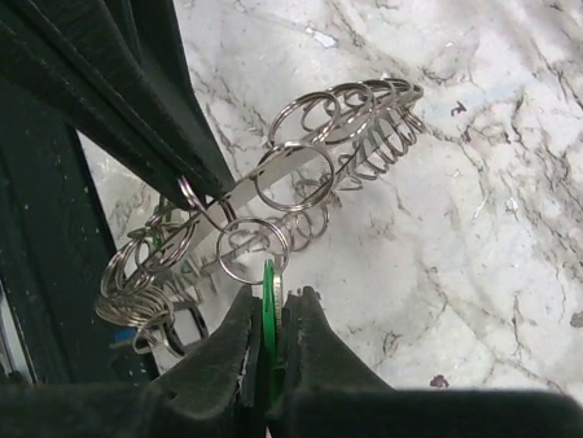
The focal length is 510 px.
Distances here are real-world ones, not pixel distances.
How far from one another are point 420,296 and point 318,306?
16.6 cm

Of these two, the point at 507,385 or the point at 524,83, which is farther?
the point at 524,83

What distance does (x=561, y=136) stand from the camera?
0.926 ft

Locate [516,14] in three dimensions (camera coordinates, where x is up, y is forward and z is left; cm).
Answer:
(11.9, 29.3, -13.1)

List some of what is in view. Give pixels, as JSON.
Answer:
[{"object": "keyring", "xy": [316, 150]}]

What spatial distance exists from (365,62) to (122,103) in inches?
8.43

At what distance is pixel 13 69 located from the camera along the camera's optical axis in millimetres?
97

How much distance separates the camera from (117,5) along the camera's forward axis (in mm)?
112

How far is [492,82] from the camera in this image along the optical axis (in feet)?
0.947

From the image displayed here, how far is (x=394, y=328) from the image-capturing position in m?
0.273

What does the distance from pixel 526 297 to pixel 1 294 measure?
290 millimetres

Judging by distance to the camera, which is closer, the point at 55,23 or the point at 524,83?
the point at 55,23

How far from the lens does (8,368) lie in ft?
0.914

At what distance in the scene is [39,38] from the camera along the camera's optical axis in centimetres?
9.6

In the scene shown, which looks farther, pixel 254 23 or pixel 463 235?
pixel 254 23

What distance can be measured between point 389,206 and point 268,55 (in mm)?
112

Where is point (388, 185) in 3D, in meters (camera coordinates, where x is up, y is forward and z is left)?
(0.018, 0.283, -0.054)

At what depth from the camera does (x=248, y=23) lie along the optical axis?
0.301m
